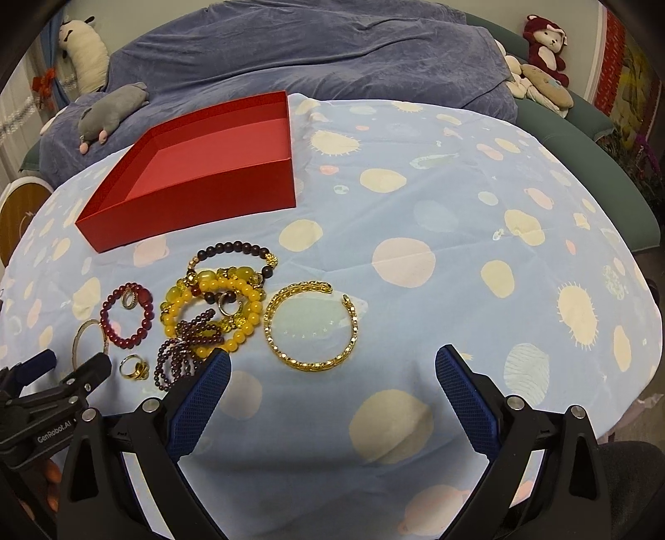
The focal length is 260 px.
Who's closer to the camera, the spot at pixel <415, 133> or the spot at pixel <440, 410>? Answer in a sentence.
The spot at pixel <440, 410> is in front.
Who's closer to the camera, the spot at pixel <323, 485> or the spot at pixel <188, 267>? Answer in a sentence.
The spot at pixel <323, 485> is in front.
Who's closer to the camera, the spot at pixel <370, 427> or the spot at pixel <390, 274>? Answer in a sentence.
The spot at pixel <370, 427> is in front.
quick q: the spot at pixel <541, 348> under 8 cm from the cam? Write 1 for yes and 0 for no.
0
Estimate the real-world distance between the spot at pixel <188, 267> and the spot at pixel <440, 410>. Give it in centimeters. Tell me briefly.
Looks like 20.3 cm.
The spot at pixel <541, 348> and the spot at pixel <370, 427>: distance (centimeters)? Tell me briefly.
Looks like 13.7 cm.
